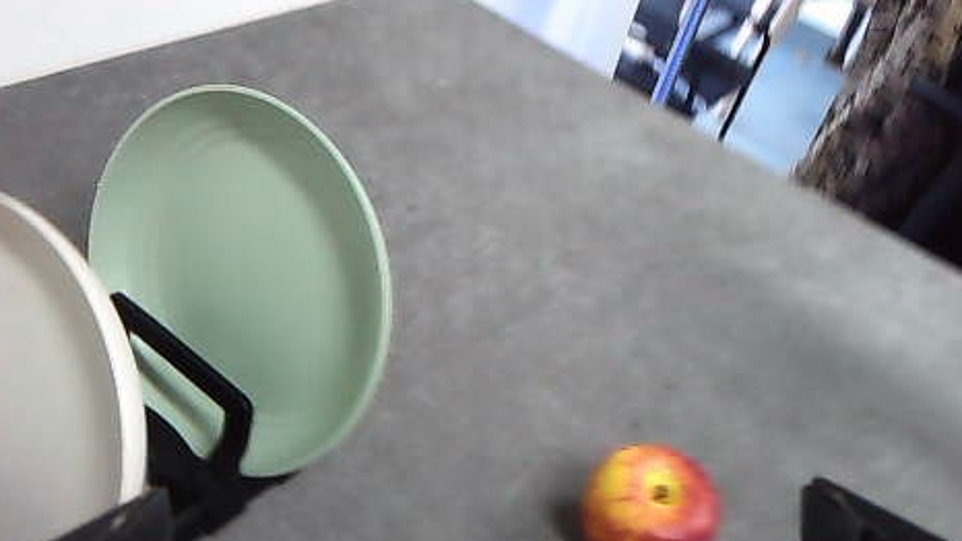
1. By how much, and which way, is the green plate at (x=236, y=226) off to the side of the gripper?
left by 5.3 inches
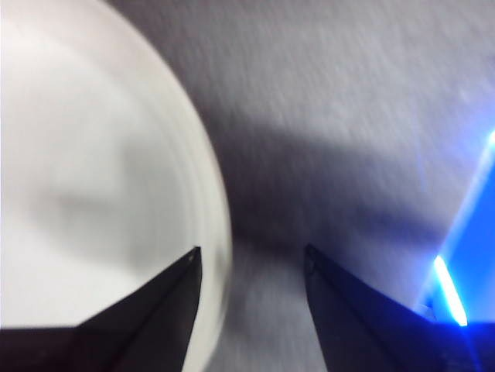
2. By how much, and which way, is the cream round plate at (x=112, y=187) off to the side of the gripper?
left by 2.2 inches
